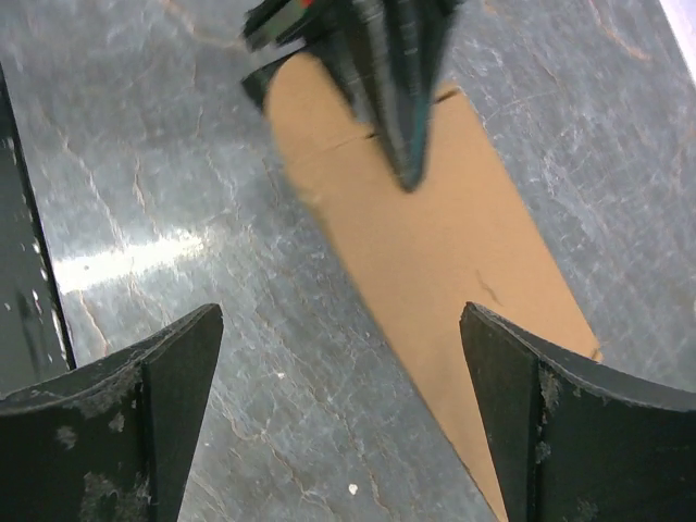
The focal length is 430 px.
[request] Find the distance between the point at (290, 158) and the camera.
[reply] roughly 15.9 cm
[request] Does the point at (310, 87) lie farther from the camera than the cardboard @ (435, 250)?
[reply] no
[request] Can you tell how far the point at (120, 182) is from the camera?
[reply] roughly 30.3 cm
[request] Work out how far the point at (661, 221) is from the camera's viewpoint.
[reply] roughly 45.4 cm
